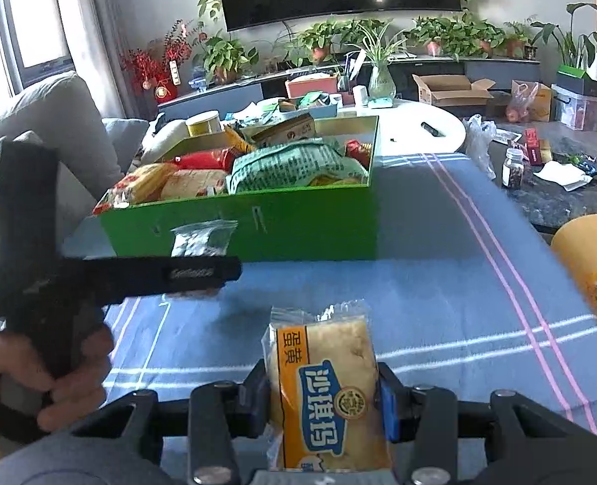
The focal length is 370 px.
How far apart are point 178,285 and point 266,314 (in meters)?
0.103

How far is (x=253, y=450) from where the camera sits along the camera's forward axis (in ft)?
0.524

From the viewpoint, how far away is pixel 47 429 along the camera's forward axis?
0.413 feet

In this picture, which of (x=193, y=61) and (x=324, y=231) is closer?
(x=324, y=231)

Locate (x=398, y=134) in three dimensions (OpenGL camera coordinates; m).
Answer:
(0.218, 0.244, -0.780)

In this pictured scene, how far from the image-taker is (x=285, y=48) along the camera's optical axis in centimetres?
204.4

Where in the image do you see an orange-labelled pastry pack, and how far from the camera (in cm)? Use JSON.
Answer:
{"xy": [326, 387], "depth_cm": 10.1}

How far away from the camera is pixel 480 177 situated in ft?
1.182

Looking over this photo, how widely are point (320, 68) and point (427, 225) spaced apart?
6.307 feet

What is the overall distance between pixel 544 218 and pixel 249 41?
2016 millimetres

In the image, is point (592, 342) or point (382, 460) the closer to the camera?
point (382, 460)

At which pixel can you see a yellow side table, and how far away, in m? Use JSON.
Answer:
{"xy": [582, 247], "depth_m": 0.378}

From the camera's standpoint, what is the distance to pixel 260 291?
27.2 centimetres

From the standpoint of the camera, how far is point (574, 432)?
0.175 ft

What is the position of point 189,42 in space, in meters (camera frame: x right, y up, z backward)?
(-0.661, 1.202, -1.912)

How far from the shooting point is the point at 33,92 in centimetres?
41.4

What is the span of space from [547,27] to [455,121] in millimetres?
2048

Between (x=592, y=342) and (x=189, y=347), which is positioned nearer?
(x=592, y=342)

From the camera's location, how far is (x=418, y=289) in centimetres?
24.2
